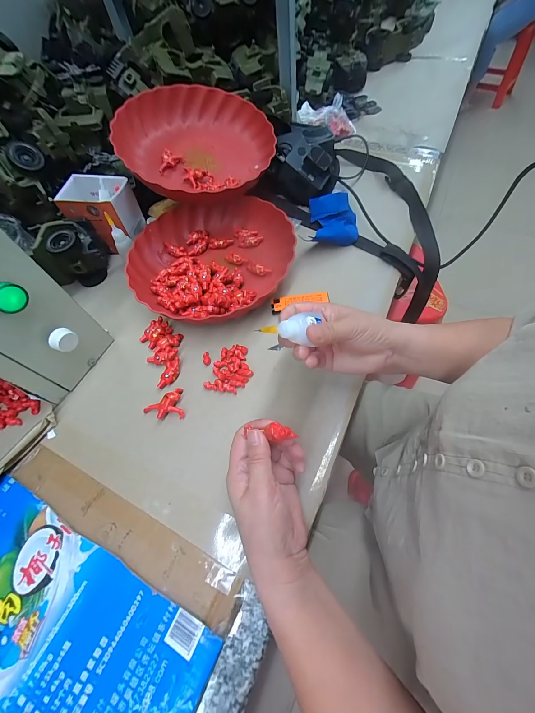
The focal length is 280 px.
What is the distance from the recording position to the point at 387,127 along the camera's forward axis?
67.3 centimetres

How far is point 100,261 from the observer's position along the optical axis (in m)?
0.440

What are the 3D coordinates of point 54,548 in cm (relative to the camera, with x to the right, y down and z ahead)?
(-20.6, 18.5, 28.4)

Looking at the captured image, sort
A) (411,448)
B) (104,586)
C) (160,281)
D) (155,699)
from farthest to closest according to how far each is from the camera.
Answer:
(160,281) > (411,448) > (104,586) > (155,699)

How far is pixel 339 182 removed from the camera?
51.4 centimetres

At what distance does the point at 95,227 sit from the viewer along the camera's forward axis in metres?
0.447

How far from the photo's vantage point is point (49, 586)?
270mm

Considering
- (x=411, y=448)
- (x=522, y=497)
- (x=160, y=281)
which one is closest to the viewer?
(x=522, y=497)

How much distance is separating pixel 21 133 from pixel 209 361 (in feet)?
1.586

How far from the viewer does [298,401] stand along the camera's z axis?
0.351 meters

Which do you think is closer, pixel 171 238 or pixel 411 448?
pixel 411 448

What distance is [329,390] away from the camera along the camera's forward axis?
13.79 inches

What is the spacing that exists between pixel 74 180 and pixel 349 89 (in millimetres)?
770

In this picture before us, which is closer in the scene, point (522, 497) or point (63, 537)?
point (522, 497)

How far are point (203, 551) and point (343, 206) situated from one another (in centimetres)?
52.2

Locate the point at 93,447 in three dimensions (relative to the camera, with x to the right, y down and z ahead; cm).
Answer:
(-19.9, 10.3, 32.9)

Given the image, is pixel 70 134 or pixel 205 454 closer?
pixel 205 454

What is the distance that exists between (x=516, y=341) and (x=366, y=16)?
54.18 inches

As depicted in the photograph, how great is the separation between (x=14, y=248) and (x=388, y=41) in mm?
1198

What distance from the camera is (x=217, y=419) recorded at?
342 millimetres

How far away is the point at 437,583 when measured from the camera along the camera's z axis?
187mm

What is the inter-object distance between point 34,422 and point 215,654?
11.75 inches

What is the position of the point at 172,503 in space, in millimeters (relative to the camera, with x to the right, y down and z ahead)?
(-97, 150, 296)
